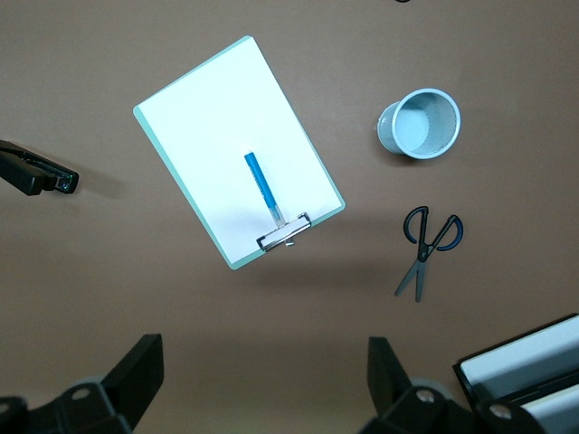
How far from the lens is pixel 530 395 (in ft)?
1.705

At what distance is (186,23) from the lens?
534 millimetres

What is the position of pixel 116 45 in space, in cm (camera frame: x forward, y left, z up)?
(54.2, 27.4, 27.1)

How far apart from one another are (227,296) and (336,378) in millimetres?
248

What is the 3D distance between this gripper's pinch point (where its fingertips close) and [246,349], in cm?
49.6

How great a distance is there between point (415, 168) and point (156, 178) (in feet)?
1.389

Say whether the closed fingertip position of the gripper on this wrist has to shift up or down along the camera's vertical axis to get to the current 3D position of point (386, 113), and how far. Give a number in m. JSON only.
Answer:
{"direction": "up", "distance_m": 0.212}

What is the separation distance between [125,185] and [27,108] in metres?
0.196

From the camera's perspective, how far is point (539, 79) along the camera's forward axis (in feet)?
1.747

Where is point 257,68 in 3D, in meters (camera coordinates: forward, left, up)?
(0.541, 0.053, 0.233)

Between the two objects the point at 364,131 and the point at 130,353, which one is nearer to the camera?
the point at 130,353

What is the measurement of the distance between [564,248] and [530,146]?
18.2 centimetres

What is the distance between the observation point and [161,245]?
0.595 meters

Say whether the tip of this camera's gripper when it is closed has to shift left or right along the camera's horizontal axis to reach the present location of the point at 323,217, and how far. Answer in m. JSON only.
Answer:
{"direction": "right", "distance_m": 0.063}

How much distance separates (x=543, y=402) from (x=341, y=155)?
469 millimetres

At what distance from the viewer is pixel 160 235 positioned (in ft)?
1.944

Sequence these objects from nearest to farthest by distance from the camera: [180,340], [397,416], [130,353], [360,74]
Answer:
[397,416] → [130,353] → [360,74] → [180,340]

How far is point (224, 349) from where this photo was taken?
625 mm

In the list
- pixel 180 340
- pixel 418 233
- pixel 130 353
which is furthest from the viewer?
pixel 180 340

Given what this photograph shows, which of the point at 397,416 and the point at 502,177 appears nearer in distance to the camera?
the point at 397,416

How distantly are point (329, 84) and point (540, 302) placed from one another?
511mm

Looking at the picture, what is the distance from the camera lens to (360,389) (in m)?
0.631

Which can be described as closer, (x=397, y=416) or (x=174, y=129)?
(x=397, y=416)

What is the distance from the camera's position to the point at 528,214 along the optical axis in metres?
0.569

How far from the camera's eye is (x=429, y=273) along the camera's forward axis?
59.1 cm

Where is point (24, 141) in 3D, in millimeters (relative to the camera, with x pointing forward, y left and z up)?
(571, 440, 127)

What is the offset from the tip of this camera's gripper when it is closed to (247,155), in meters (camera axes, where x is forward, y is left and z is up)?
(0.387, 0.059, 0.158)
